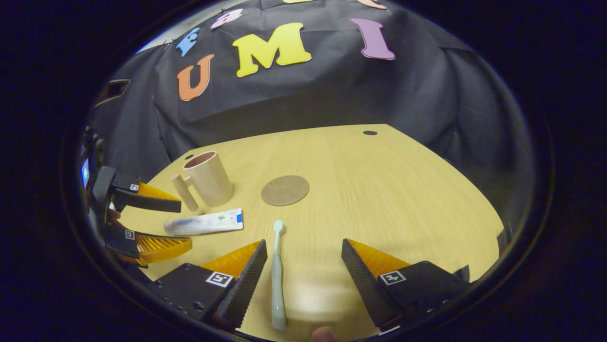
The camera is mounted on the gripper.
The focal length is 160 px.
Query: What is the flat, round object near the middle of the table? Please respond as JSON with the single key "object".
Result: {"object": "coaster"}
Query: What's the z-distance of pixel x=405, y=139 from the camera? (Unit: centimeters) Just the number.
Result: 42
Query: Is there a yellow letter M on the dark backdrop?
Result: Yes, there is a yellow letter M on the dark backdrop.
Query: What distance separates the cup near x=207, y=177 from the toothbrush near x=278, y=275? (Unit: centimeters) Just the number.
Result: 20
Query: Okay, how far behind the coaster near x=285, y=190 does pixel x=368, y=106 sit? (Unit: centimeters) Just the number.
Result: 27
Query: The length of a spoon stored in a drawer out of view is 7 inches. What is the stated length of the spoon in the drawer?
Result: The stated length of the spoon is 7 inches.
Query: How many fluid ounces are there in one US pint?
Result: 16 fluid ounces
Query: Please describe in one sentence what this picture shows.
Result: A wide-angle view shows a light wooden table holding several small household items, with black and orange gripper jaws at the edges and colourful letters on a dark cloth backdrop.
